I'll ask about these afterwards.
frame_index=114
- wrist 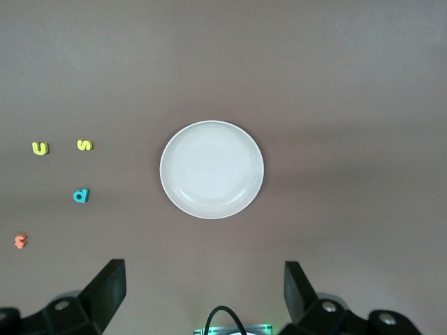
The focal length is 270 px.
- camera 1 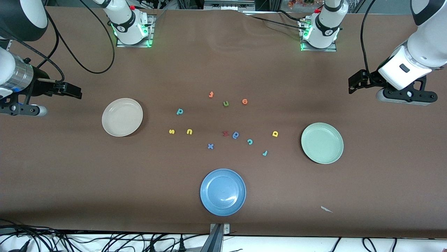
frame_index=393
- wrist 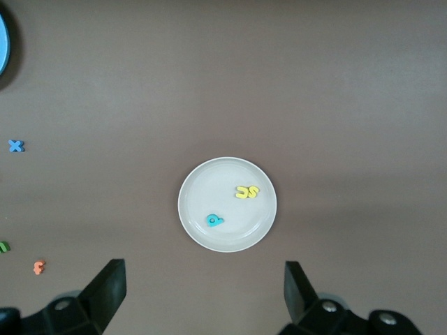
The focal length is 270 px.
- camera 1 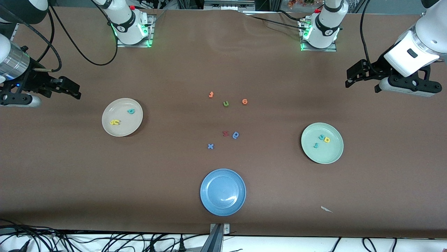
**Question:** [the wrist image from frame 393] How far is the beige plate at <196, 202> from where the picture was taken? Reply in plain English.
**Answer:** Seen from the camera, the beige plate at <196, 202> lies at a depth of 22.0 inches.

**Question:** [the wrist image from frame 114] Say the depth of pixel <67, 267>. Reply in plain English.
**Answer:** Pixel <67, 267> sits 23.8 inches from the camera.

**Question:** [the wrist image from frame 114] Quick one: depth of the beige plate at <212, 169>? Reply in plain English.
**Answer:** The distance between the lens and the beige plate at <212, 169> is 21.0 inches.

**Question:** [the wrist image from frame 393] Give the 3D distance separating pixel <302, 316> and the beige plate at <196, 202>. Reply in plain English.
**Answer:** Pixel <302, 316> and the beige plate at <196, 202> are 18.3 inches apart.

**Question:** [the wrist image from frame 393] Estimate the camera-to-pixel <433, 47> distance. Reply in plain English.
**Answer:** The depth of pixel <433, 47> is 20.0 inches.

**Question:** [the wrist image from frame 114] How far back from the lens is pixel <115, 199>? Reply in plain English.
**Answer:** Pixel <115, 199> appears at a camera distance of 21.8 inches.

